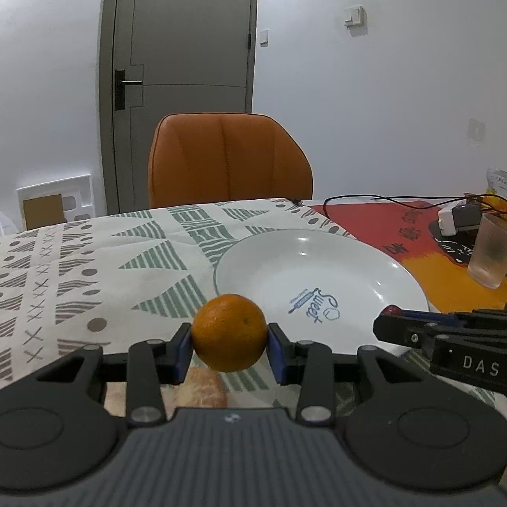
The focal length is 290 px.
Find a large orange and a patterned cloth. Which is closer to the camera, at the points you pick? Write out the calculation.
Large orange: at (228, 330), depth: about 12.9 cm
Patterned cloth: at (11, 303), depth: about 24.6 cm
Comparison: 12.9 < 24.6
Answer: large orange
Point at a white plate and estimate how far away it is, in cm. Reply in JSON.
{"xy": [323, 286], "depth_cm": 30.2}
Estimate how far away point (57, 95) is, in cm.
113.1
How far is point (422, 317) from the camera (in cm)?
15.3
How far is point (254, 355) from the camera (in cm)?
13.3
